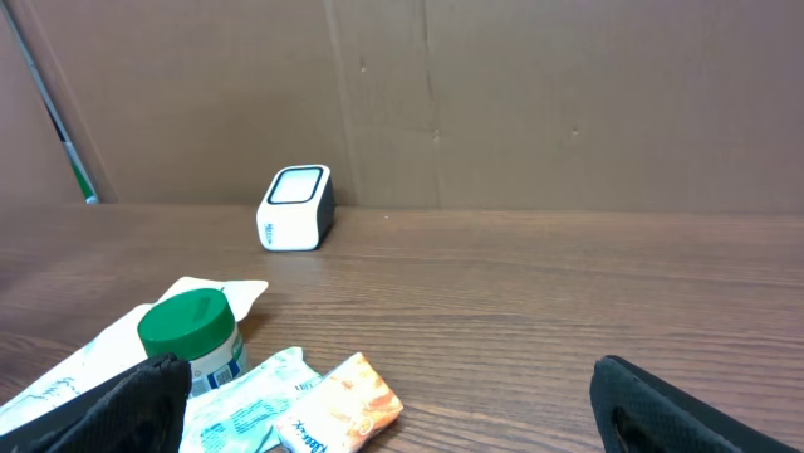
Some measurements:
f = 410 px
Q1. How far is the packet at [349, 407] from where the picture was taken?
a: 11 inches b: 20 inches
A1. a

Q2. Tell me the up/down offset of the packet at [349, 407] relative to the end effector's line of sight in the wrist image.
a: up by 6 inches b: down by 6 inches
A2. b

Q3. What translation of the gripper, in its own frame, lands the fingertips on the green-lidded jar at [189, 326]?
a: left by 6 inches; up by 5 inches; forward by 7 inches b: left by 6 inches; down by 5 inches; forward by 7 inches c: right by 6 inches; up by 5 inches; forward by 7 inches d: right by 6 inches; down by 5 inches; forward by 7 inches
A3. b

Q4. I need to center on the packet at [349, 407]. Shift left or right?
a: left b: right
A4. a

